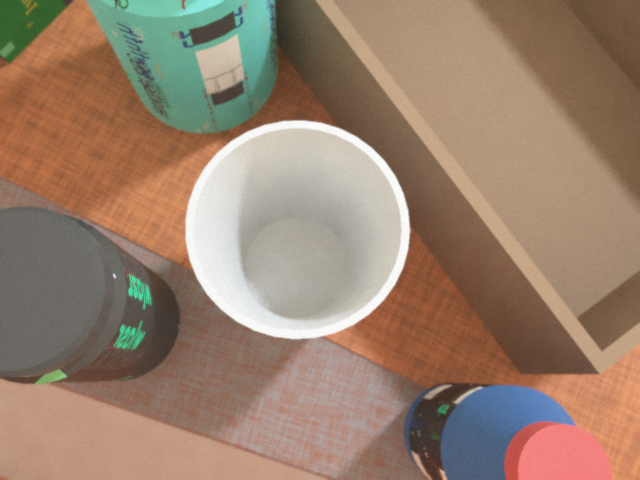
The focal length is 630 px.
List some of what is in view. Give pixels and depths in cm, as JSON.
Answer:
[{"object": "cup", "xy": [297, 229], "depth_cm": 34.8}]

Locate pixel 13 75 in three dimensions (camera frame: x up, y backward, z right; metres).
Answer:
(0.095, -0.364, -0.178)

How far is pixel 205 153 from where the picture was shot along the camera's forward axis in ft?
1.179

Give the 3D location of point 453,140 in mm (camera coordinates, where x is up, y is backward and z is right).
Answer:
(58, -365, 78)

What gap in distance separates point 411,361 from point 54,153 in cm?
23.1

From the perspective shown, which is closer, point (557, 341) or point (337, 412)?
point (557, 341)

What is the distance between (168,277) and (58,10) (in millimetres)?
173

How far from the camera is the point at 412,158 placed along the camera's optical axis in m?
0.293

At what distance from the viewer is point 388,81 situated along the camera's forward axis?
276mm

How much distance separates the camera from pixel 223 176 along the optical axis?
0.264 metres

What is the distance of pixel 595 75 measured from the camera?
1.239 ft

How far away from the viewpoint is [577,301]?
1.142ft

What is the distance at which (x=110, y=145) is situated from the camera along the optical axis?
1.174ft

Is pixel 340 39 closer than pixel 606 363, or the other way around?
pixel 606 363

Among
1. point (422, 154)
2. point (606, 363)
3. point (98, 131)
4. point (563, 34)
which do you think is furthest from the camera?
point (563, 34)

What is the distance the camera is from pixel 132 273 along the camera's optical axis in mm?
241

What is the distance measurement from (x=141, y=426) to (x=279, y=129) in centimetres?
78.0

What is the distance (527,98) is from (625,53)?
62 mm
